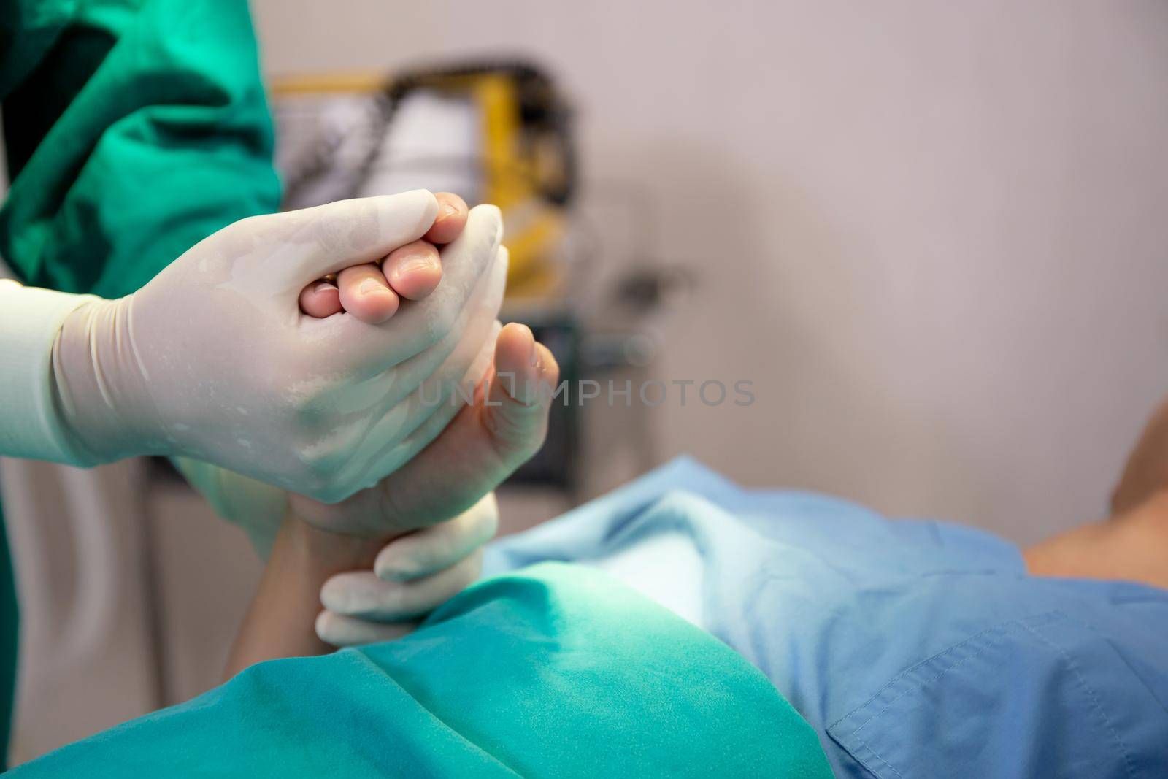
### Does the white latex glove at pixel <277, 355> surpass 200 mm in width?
no

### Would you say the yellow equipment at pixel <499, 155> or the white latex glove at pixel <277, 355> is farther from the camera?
the yellow equipment

